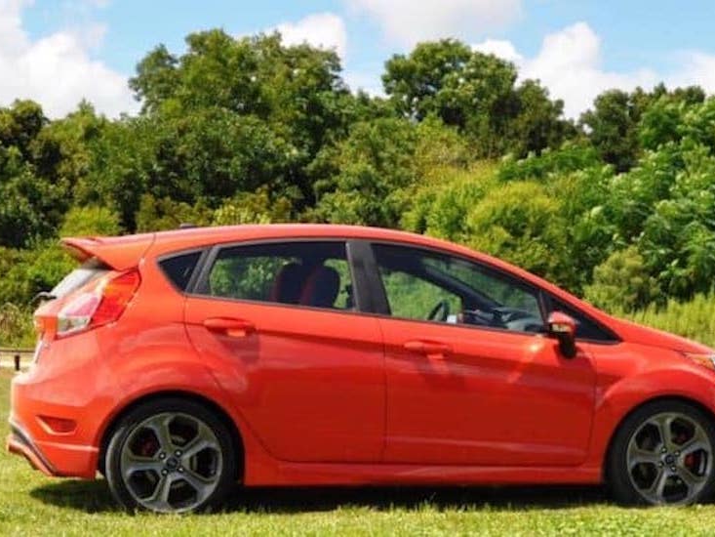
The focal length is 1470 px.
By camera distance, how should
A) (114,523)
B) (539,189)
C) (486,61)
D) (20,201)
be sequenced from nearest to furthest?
(114,523) → (539,189) → (20,201) → (486,61)

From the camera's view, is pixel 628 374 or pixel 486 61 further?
pixel 486 61

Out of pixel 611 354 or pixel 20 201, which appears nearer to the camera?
pixel 611 354

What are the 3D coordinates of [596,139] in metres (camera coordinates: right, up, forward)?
(10.31, 5.57, 63.02)

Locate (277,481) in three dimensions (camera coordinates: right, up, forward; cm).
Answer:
(-43, -114, 784)

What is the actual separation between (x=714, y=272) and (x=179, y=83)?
115 ft

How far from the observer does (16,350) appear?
34.1 metres

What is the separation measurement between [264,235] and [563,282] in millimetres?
33606

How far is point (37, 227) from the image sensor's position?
5265cm

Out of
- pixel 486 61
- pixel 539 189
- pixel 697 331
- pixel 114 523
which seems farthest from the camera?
pixel 486 61

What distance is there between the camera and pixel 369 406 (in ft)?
25.9

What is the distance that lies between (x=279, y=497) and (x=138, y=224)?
45.2 m

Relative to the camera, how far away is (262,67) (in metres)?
67.0

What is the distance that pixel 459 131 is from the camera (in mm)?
73262

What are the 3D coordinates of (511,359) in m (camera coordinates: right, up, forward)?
(0.85, -0.50, 8.09)

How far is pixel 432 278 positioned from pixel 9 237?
4517 centimetres

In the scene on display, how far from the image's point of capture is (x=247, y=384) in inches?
306

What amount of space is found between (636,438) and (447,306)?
4.28ft

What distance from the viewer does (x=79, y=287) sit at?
8.13 meters

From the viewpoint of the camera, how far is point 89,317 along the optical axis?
7800 millimetres

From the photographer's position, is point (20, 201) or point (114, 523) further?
point (20, 201)

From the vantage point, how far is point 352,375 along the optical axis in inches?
310

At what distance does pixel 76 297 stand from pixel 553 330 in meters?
2.63
